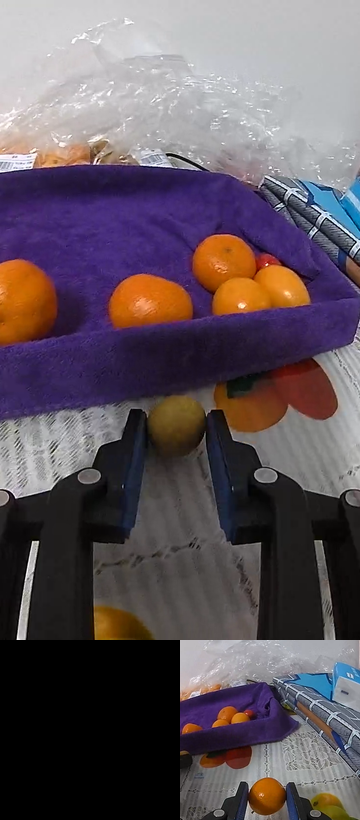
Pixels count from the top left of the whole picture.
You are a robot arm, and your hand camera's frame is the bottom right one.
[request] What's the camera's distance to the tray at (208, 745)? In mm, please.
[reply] 213 mm.
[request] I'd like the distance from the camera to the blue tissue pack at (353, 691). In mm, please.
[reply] 214 mm.
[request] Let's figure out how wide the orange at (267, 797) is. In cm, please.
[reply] 3.2 cm.
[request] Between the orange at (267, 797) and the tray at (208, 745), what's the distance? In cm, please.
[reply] 14.9 cm.
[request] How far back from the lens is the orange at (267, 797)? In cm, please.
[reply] 10.5 cm.
